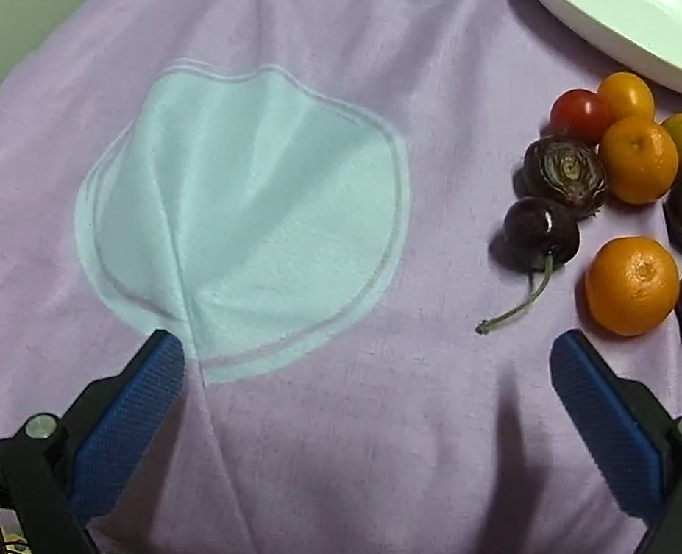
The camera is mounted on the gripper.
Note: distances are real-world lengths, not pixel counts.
The straight-line distance between pixel (231, 423) and pixel (554, 354) is 4 inches.
The estimated distance from pixel (548, 190) to pixel (421, 396) is 4 inches.
Pixel (231, 423) sits 5 inches from the camera.
Relative to the camera, pixel (554, 354) sits at a depth of 4 inches.
The picture puts pixel (421, 396) at a depth of 5 inches.
Pixel (429, 211) is at a depth of 7 inches.
The estimated depth of pixel (496, 442) from the camera is 5 inches.
